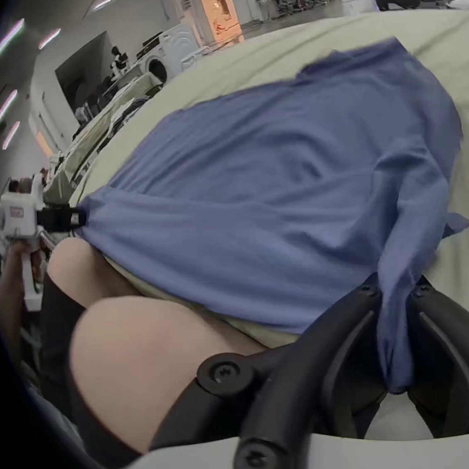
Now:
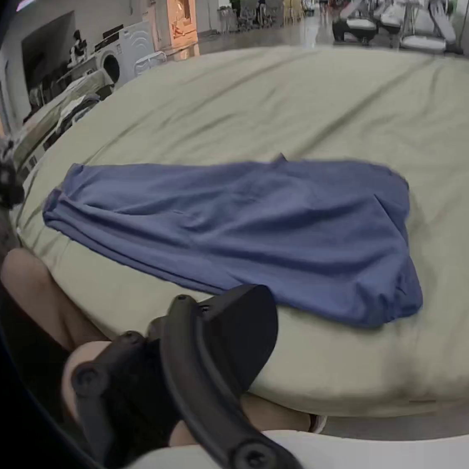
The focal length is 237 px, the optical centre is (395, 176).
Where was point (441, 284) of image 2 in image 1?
out of view
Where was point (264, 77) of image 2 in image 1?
[310, 45]
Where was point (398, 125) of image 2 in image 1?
[452, 68]
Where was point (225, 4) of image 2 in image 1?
out of view
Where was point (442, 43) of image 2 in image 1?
out of view
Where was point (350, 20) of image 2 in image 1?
out of view
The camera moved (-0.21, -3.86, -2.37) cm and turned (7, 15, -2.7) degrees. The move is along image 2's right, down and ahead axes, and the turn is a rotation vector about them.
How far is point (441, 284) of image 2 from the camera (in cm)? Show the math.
In image 1: out of view, so can't triangulate
Depth: about 20.3 cm
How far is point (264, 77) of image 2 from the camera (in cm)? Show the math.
In image 1: (310, 45)
Lens distortion: too large to triangulate
Depth: about 55.7 cm
